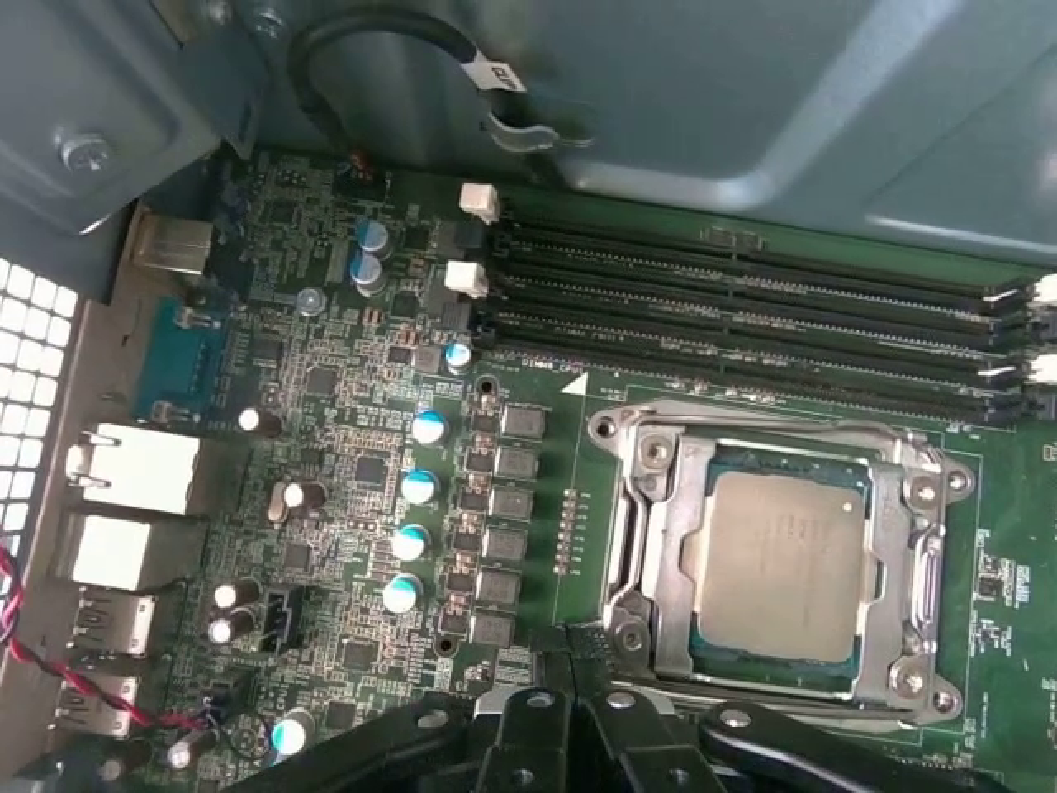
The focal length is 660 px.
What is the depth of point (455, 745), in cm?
10.6
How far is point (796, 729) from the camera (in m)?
0.103
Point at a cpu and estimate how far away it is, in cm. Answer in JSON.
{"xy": [780, 570], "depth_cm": 16.2}
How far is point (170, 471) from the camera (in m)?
0.141
